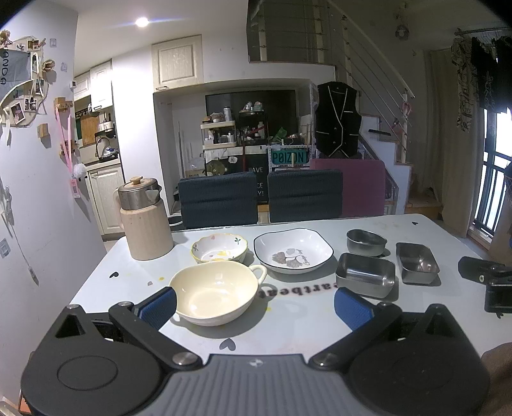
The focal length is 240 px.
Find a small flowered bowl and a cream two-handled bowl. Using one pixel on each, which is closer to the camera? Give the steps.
Small flowered bowl: at (220, 250), depth: about 64.1 cm
Cream two-handled bowl: at (213, 291), depth: about 49.2 cm
Depths: 49.2 < 64.1
Closer: cream two-handled bowl
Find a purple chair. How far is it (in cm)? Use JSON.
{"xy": [362, 187], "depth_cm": 196.7}
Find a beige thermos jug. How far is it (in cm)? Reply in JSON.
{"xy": [144, 219], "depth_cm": 58.0}
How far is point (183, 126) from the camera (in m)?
2.218
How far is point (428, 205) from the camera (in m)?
2.259
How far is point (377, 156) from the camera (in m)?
2.010
